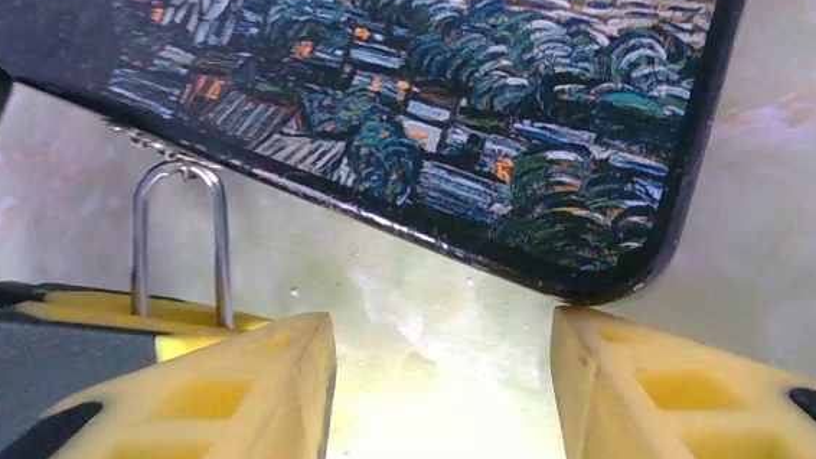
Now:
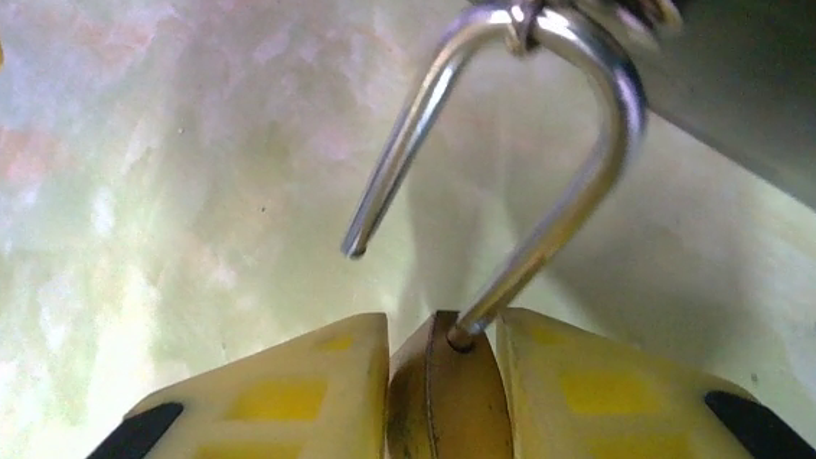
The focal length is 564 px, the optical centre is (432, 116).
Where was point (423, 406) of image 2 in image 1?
moved
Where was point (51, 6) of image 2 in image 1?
out of view
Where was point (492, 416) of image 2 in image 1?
moved
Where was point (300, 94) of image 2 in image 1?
[114, 227]
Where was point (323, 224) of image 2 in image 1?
hidden
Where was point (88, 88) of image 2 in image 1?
out of view
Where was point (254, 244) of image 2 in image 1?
hidden
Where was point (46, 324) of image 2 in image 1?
out of view
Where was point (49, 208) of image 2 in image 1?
out of view
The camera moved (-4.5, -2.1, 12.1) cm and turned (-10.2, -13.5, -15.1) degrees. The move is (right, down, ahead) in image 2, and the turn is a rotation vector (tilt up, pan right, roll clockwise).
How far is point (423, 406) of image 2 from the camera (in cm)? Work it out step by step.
Same point in image 1: it moved, so can't triangulate
Depth by eye ≈ 7.8 cm
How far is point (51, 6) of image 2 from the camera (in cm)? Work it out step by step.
Same point in image 1: out of view, so can't triangulate
Depth by eye ≈ 23.3 cm
